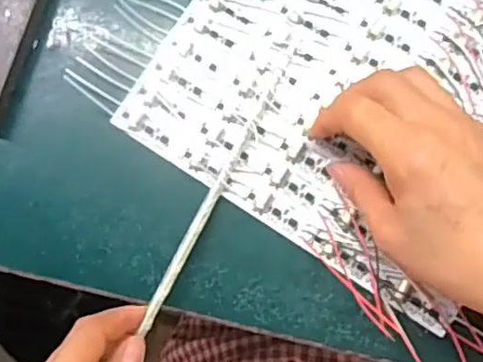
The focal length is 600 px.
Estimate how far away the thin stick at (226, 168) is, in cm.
35.8
